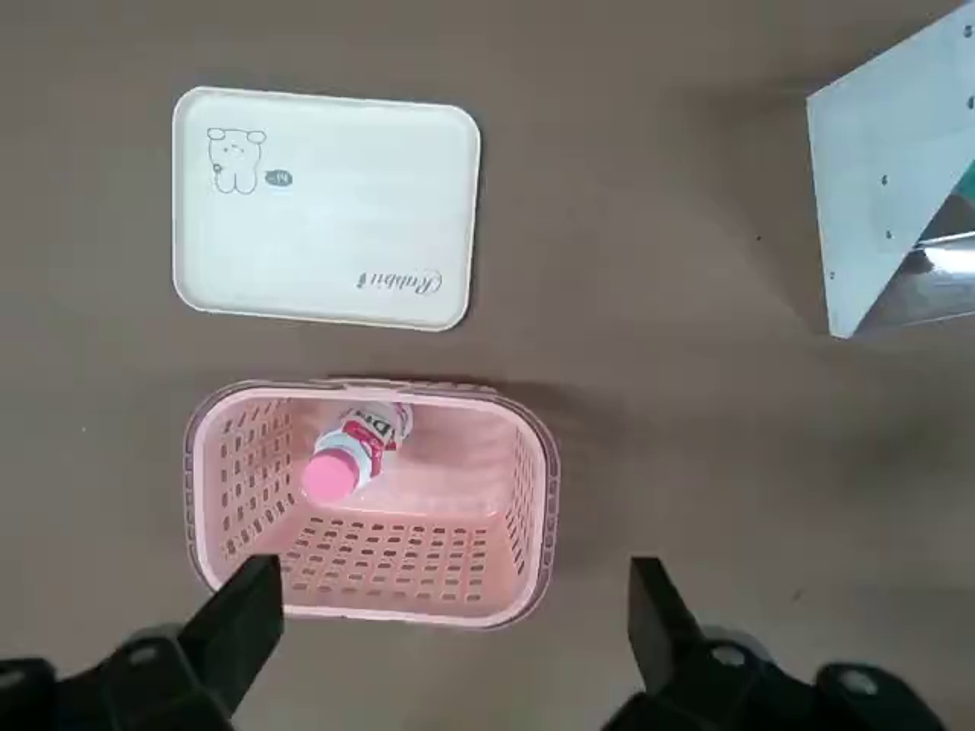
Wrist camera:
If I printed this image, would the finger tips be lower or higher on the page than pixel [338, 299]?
In the image, the finger tips appear lower than pixel [338, 299].
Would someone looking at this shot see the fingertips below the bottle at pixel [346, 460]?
Yes.
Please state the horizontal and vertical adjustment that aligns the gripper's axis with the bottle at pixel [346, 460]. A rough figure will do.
Move 10 cm left and 5 cm down.
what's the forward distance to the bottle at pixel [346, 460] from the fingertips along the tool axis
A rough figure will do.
About 28 cm.
